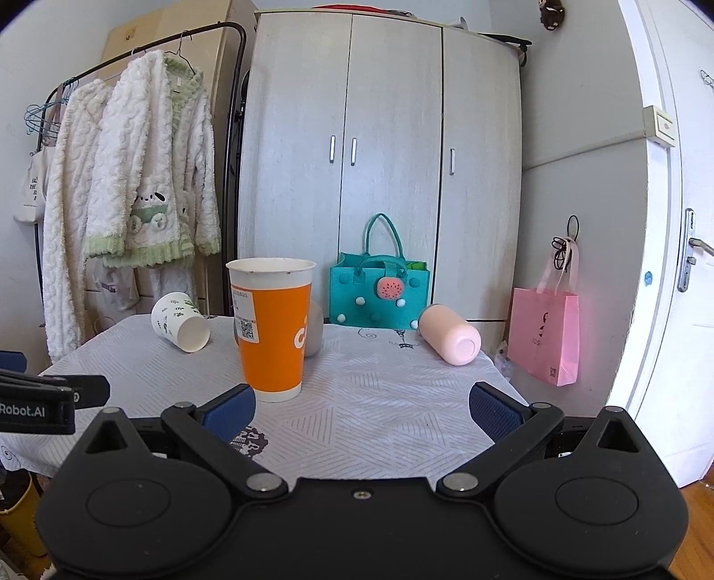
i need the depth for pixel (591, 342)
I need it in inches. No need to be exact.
30 inches.
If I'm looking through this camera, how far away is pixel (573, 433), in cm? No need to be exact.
7 centimeters.
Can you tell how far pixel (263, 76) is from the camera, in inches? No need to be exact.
37 inches.
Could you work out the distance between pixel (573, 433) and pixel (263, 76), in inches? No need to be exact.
51 inches.
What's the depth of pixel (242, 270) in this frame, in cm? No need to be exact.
28 centimeters.
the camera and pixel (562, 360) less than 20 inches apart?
No.
